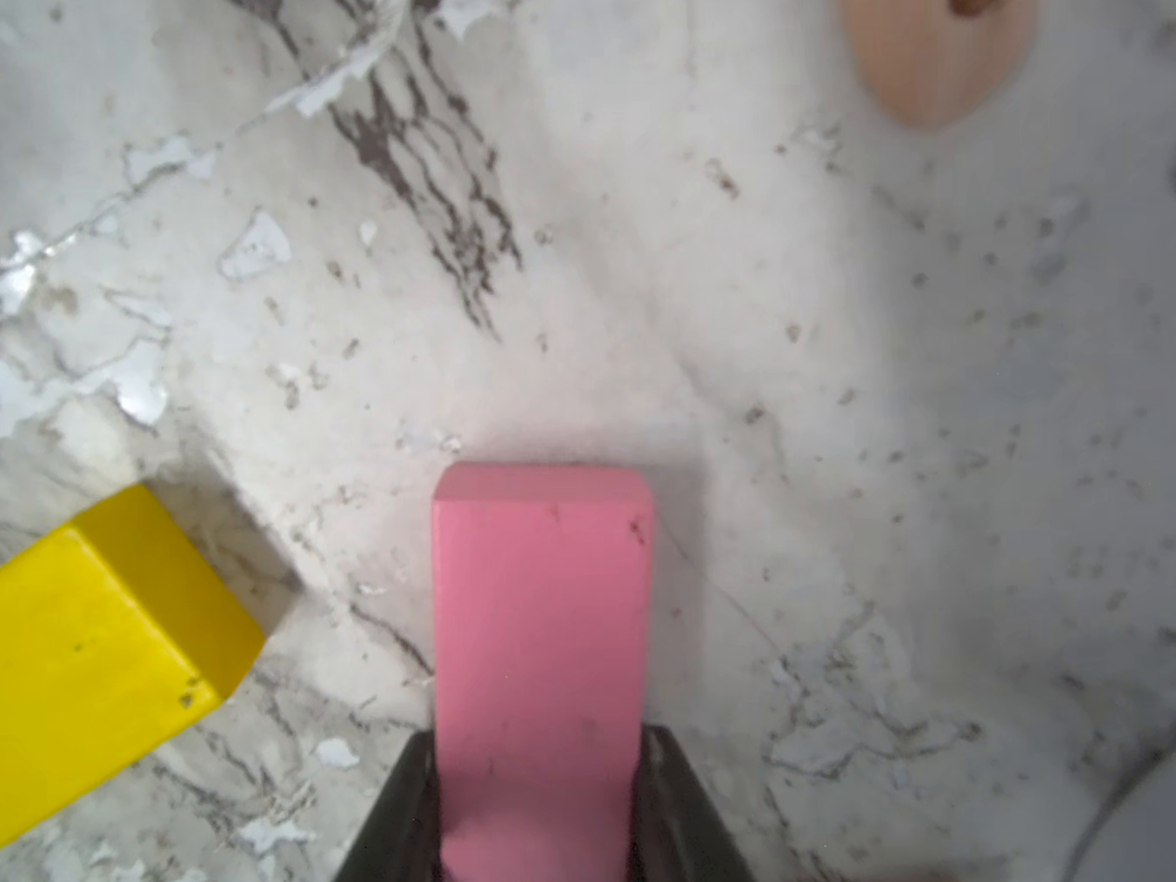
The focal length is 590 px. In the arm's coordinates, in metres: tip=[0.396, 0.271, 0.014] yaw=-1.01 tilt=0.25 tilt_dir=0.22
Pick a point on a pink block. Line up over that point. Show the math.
Pink block: at (544, 640)
Where the gripper would land: (527, 770)
Error right in the picture ≈ 0.001 m
Error up in the picture ≈ 0.028 m
Picture right, in the arm's axes = (cos(yaw), sin(yaw)) = (cos(-1.01), sin(-1.01)) = (0.532, -0.847)
Picture up, in the arm's axes = (-sin(yaw), cos(yaw)) = (0.847, 0.532)
Move = error right · picture right + error up · picture up = 0.001 · (0.532, -0.847) + 0.028 · (0.847, 0.532) = (0.024, 0.014) m
New position = tip + move = (0.396, 0.271) + (0.024, 0.014) = (0.420, 0.285) m
Length of the move = √(0.024² + 0.014²) = 0.028 m
Lined up before moving (within 0.02 m)? 0.028 ≥ 0.02, so no
